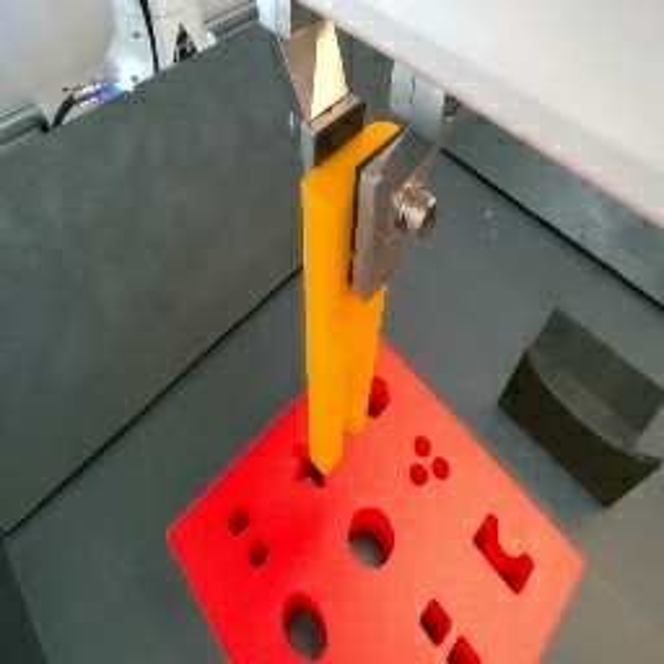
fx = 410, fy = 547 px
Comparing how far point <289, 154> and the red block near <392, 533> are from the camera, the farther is point <289, 154>.
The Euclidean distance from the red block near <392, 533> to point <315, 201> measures 25.2 cm.
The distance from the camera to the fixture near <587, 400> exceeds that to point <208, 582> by 12.5 cm.
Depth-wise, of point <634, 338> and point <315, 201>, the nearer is point <315, 201>.
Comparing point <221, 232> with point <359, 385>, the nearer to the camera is point <359, 385>.
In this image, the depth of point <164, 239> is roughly 40.9 cm.
